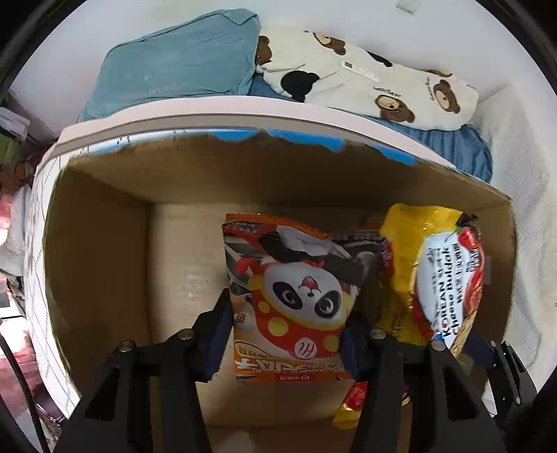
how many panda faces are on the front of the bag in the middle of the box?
just one
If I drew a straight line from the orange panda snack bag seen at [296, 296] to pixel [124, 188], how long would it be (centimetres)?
approx. 12.9 cm
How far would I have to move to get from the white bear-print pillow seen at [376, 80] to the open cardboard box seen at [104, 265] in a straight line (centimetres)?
approx. 95.2 cm
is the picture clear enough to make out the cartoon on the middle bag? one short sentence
yes, it's clear enough to make out the cartoon face.
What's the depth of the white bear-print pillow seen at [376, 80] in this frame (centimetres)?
approx. 61.5 cm
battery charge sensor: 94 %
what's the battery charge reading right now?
94 %
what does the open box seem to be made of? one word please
cardboard
